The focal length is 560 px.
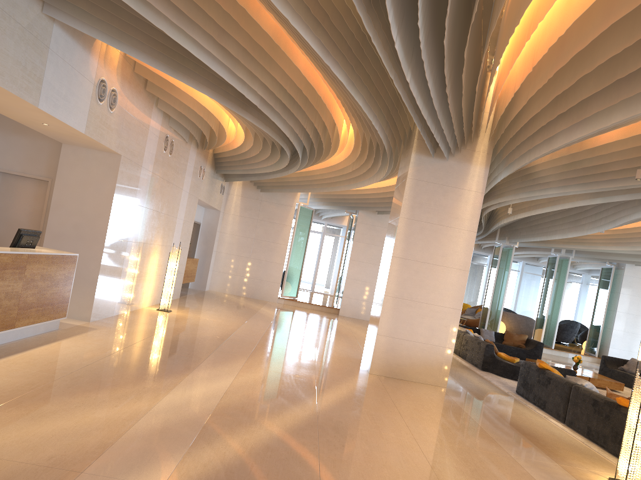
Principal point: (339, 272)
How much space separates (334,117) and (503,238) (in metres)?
11.8

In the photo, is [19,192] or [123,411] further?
[19,192]

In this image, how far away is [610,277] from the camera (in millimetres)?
19175

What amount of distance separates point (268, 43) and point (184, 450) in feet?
15.1

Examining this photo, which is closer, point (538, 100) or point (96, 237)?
point (538, 100)

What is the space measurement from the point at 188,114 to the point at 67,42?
13.3 ft

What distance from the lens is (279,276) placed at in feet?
60.4

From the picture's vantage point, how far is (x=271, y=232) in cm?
1839

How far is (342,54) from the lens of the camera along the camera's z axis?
569 cm

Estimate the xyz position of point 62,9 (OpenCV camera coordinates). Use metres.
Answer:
(-2.82, -2.68, 5.64)

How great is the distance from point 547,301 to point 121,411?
17.0 meters

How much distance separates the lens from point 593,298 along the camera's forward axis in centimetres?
2566

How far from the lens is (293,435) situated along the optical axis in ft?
16.1

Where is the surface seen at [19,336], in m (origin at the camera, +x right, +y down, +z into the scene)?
(-3.76, 0.76, 6.51)

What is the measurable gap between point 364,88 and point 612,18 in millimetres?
2827

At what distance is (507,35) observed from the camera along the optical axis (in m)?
5.33

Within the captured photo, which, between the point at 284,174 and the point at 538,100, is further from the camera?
the point at 284,174

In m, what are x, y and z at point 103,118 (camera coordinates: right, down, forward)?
(-3.21, -2.09, 7.55)

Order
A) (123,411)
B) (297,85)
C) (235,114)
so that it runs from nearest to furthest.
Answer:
(123,411) → (297,85) → (235,114)

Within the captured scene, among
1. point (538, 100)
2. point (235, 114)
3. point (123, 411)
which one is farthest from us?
point (235, 114)

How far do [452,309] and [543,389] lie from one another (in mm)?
1797

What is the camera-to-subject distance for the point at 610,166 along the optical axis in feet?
26.4

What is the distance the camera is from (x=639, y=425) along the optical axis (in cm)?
524
